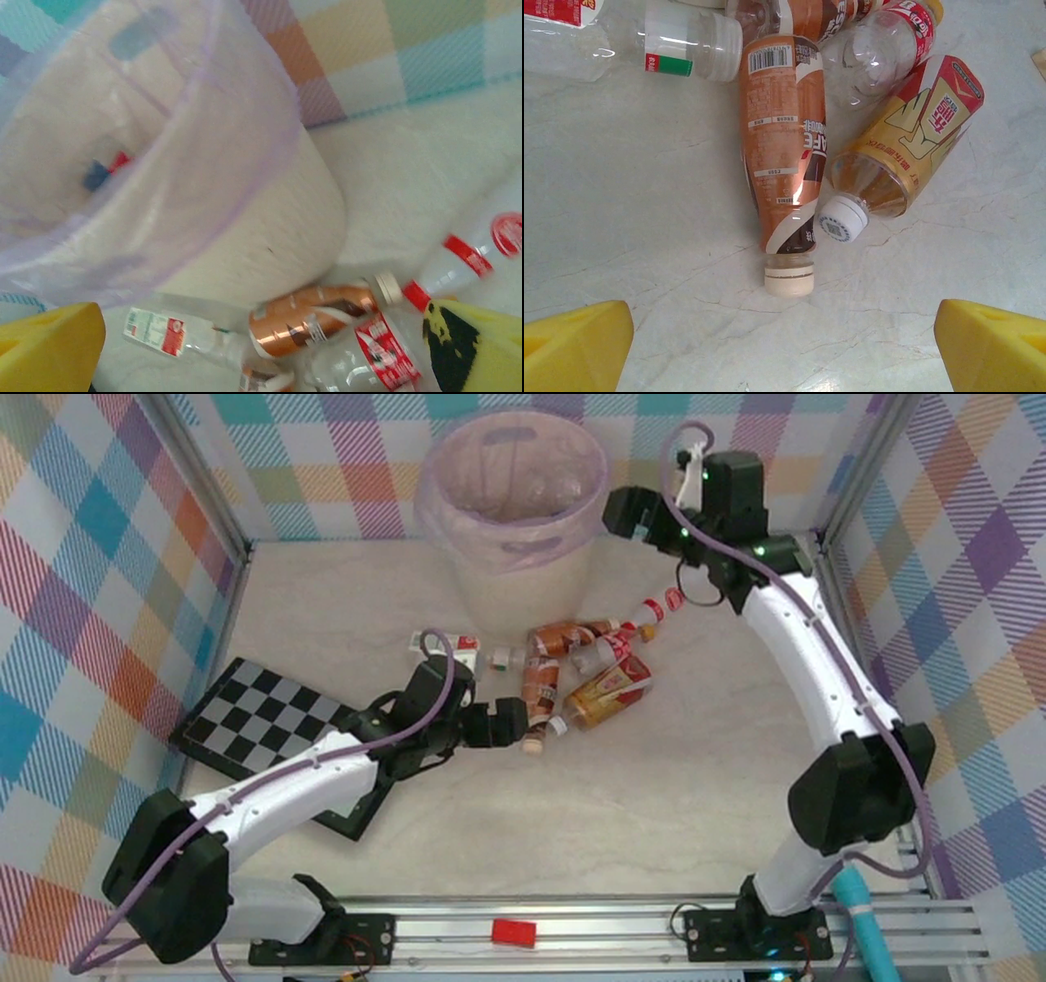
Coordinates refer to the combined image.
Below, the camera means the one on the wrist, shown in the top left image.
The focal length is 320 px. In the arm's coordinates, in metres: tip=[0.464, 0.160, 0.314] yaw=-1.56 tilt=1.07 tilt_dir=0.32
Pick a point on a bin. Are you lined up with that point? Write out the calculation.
Bin: pixel (269, 221)
Spot straight below the gripper: (399, 361)
Error right in the image: about -0.053 m
Error up in the image: about 0.090 m
Image right, in the arm's axes = (cos(yaw), sin(yaw)) = (cos(-1.56), sin(-1.56)) = (0.011, -1.000)
Image up, in the arm's axes = (-sin(yaw), cos(yaw)) = (1.000, 0.011)
Move = error right * image right + error up * image up = -0.053 * (0.011, -1.000) + 0.090 * (1.000, 0.011) = (0.089, 0.054) m
New position = tip + move = (0.464, 0.160) + (0.089, 0.054) = (0.553, 0.214) m
Distance to move = sqrt(0.089^2 + 0.054^2) = 0.104 m
Lined up (within 0.02 m)? 0.104 >= 0.02, so no
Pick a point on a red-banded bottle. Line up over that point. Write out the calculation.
Red-banded bottle: pixel (469, 254)
Spot straight below the gripper: (399, 361)
Error right in the image: about 0.077 m
Error up in the image: about 0.083 m
Image right, in the arm's axes = (cos(yaw), sin(yaw)) = (cos(-1.56), sin(-1.56)) = (0.011, -1.000)
Image up, in the arm's axes = (-sin(yaw), cos(yaw)) = (1.000, 0.011)
Move = error right * image right + error up * image up = 0.077 * (0.011, -1.000) + 0.083 * (1.000, 0.011) = (0.084, -0.076) m
New position = tip + move = (0.464, 0.160) + (0.084, -0.076) = (0.548, 0.084) m
Distance to move = sqrt(0.084^2 + (-0.076)^2) = 0.113 m
Lined up before moving (within 0.02 m)? 0.113 >= 0.02, so no
